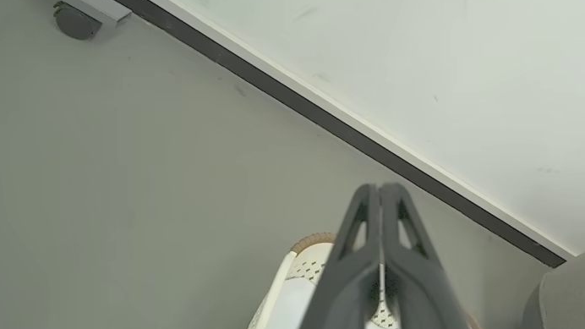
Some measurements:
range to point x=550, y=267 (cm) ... 89.2
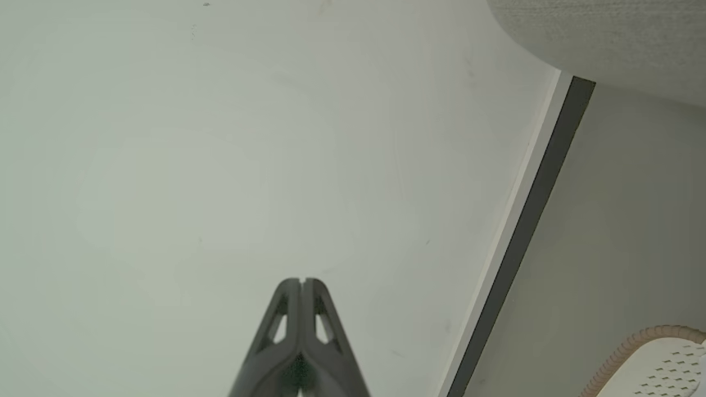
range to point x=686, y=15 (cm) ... 20.7
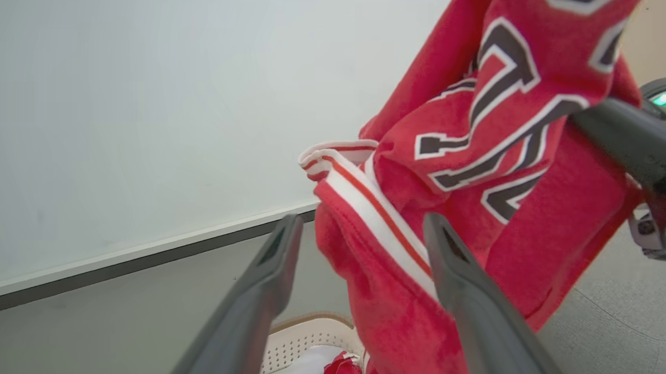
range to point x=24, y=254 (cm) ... 57.6
